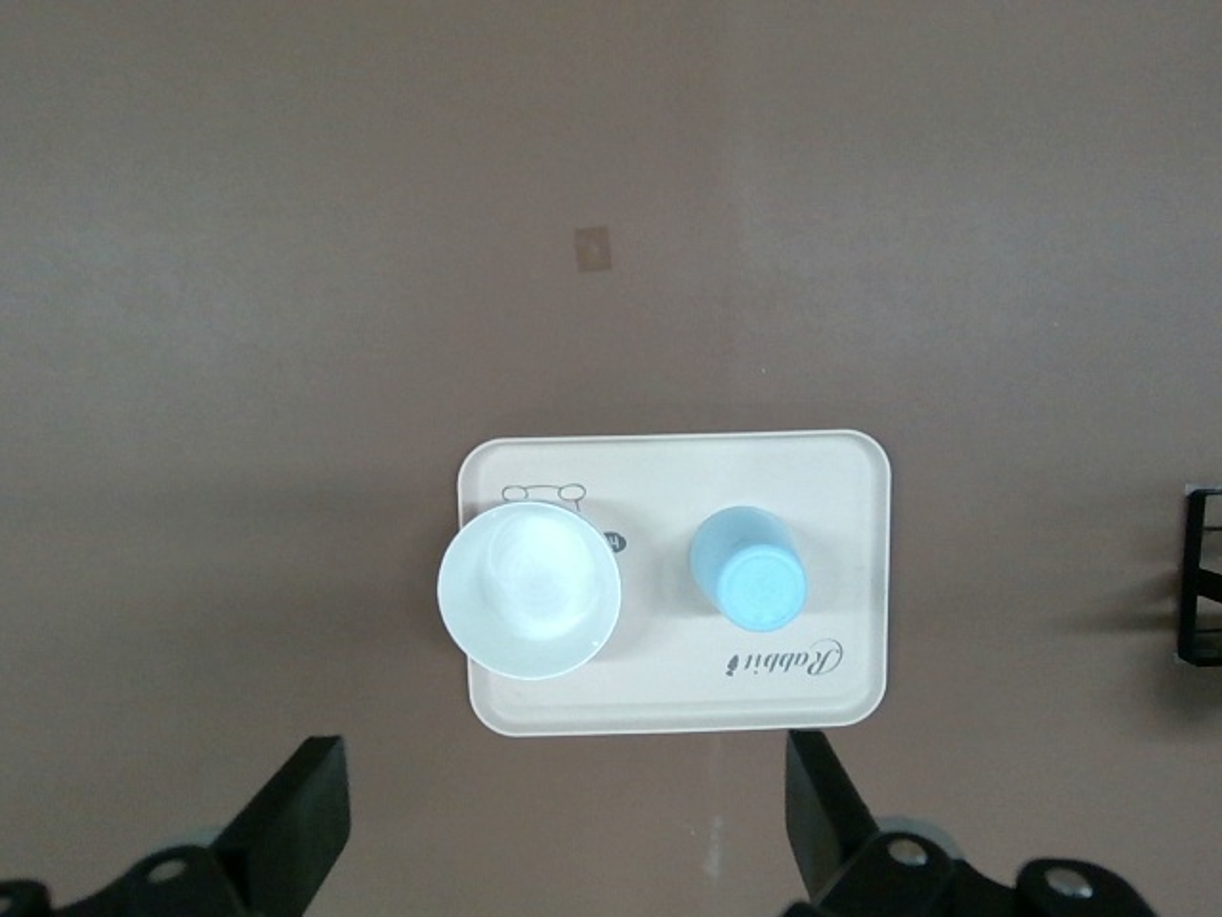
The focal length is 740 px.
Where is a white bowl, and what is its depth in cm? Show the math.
Pixel: (529, 591)
Edges: (438, 592), (619, 592)
Size in the image = 619 − 438 = 181 px
True size ≈ 11.9 cm
Depth = focal length × true size / size in the image = 740 × 11.9 / 181 = 48.7 cm
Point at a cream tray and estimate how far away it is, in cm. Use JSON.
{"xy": [667, 476], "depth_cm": 53.0}
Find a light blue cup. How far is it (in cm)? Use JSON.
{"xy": [749, 566], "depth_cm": 45.3}
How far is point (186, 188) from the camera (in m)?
0.50
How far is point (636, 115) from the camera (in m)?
0.50
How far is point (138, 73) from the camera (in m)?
0.49
